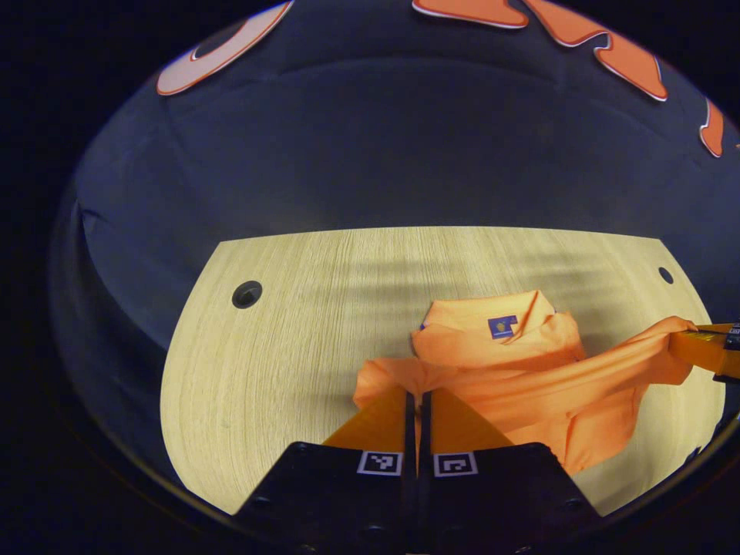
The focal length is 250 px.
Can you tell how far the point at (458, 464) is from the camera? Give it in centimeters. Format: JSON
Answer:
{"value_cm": 5.5}
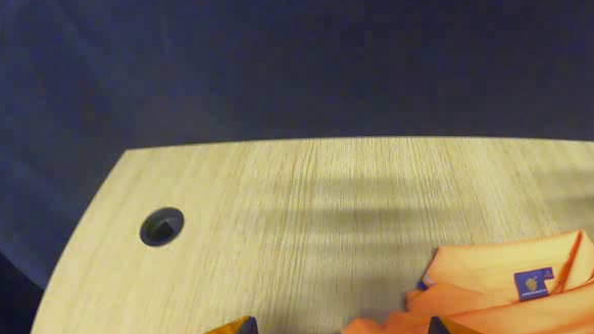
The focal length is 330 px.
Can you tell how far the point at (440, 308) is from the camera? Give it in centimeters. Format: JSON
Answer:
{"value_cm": 24.0}
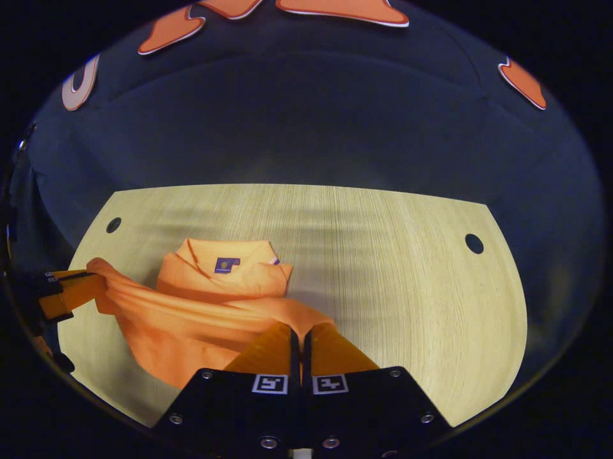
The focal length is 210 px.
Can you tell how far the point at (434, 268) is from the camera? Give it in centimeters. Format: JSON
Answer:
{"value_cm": 30.1}
